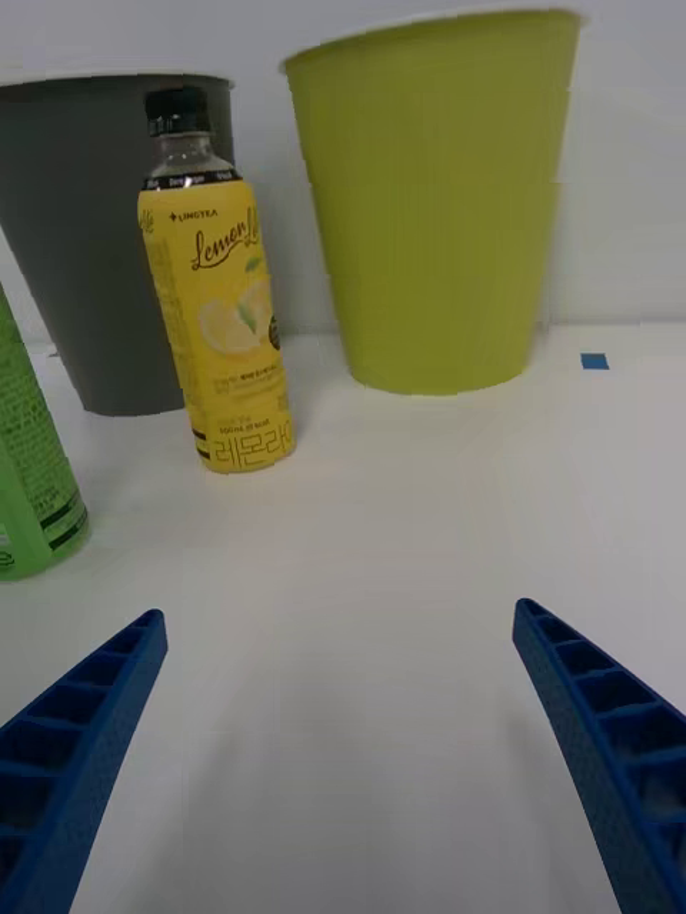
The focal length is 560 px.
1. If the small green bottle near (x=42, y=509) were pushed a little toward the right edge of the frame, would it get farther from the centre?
No.
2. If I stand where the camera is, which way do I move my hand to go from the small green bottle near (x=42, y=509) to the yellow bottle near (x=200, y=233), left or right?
Right.
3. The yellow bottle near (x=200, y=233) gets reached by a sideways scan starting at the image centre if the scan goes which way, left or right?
Left.
